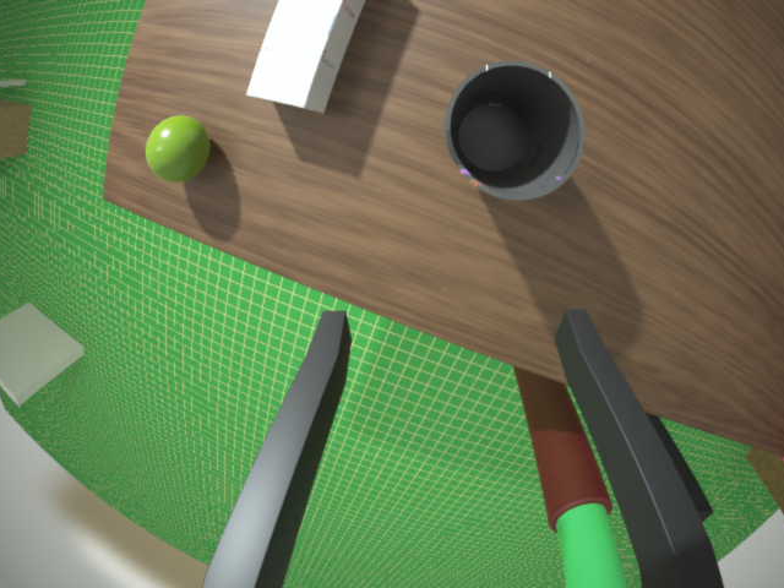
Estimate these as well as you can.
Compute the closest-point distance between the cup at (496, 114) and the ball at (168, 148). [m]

0.191

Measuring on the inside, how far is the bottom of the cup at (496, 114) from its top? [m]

0.093

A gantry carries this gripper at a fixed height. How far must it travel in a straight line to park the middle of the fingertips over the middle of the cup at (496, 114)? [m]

0.072

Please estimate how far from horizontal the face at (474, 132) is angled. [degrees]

0

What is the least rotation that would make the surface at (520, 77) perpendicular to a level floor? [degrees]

1

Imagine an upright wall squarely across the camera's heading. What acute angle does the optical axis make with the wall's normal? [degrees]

66

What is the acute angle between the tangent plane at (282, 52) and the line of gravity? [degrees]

90

